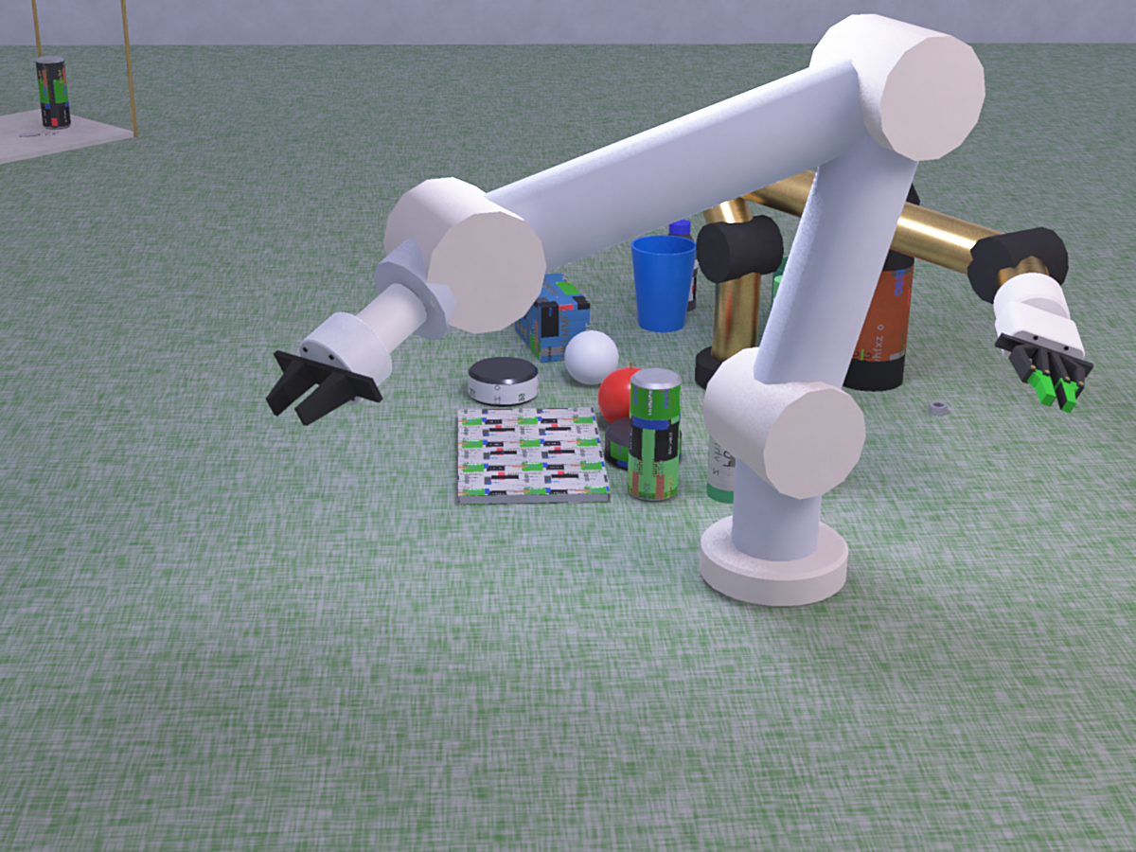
As far as I can tell, the point at [1090, 708] is 1.4 m from the camera.
Subtracting the depth of the can near [654, 434] from that of the box near [554, 318] gives 0.4 m.
The z-distance from the camera to the book near [530, 457] is 1.8 m.
The point at [631, 477] is at a depth of 1.8 m.
